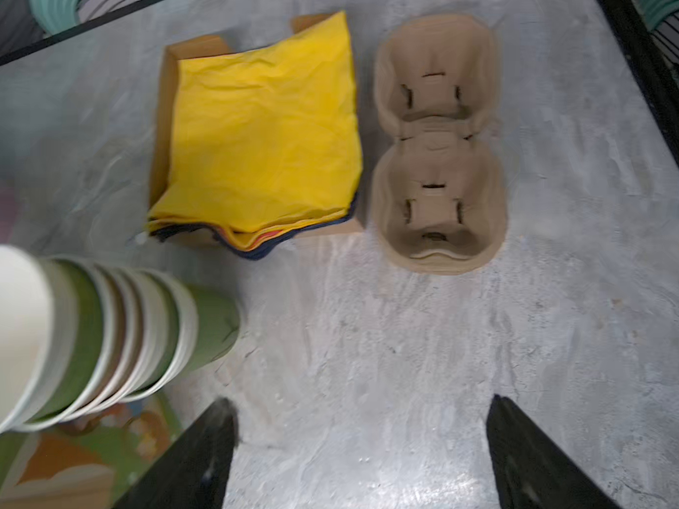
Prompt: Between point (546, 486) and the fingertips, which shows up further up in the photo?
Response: The fingertips

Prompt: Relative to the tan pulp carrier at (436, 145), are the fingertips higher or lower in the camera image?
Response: Lower

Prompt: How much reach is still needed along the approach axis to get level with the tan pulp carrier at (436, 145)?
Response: 0.236 meters

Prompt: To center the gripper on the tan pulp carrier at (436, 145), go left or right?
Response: Right

